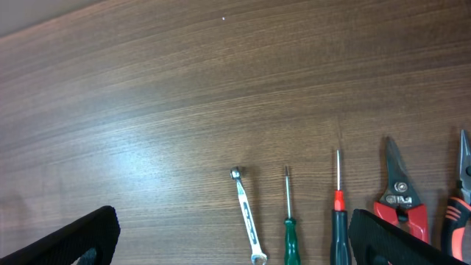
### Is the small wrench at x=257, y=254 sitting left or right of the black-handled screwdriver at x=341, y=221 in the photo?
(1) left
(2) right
1

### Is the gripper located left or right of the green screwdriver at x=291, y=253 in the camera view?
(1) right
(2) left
2

